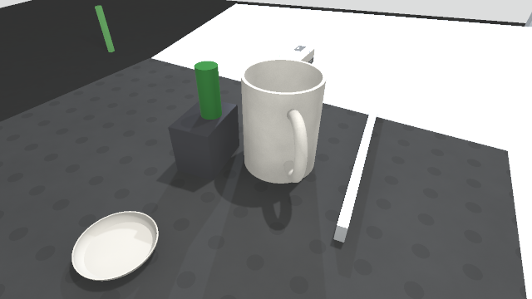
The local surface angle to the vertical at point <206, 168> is 0 degrees.
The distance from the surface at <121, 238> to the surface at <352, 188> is 0.196 m.
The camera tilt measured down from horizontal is 38 degrees.
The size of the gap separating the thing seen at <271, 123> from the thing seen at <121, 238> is 0.102 m.
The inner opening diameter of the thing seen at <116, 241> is 0.059 m.
